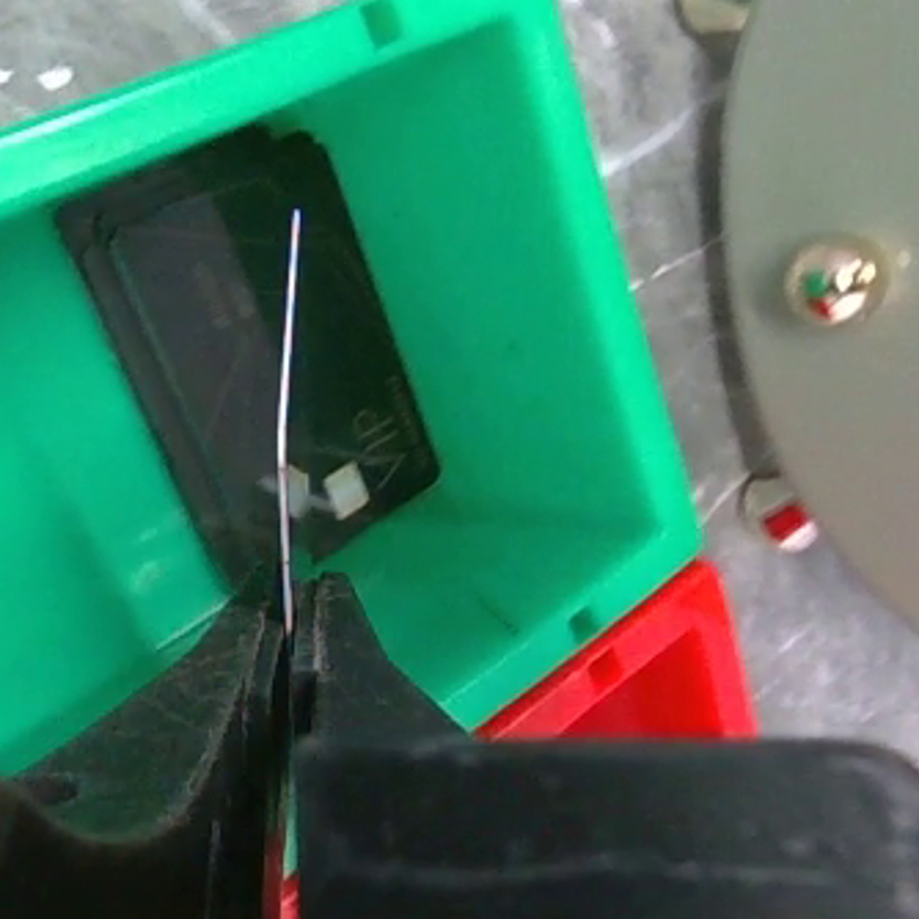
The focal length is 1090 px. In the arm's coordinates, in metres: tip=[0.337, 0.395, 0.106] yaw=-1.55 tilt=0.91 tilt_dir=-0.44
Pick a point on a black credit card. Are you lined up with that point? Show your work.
Black credit card: pixel (177, 243)
Going straight down, the gripper lands at: (107, 493)
Error right in the image ≈ 0.014 m
Error up in the image ≈ 0.054 m
Image right, in the arm's axes = (cos(yaw), sin(yaw)) = (cos(-1.55), sin(-1.55)) = (0.021, -1.000)
Image up, in the arm's axes = (-sin(yaw), cos(yaw)) = (1.000, 0.021)
Move = error right × image right + error up × image up = 0.014 × (0.021, -1.000) + 0.054 × (1.000, 0.021) = (0.054, -0.013) m
New position = tip + move = (0.337, 0.395) + (0.054, -0.013) = (0.391, 0.382) m
Length of the move = √(0.054² + (-0.013)²) = 0.056 m
Lined up (within 0.02 m)? 0.056 ≥ 0.02, so no
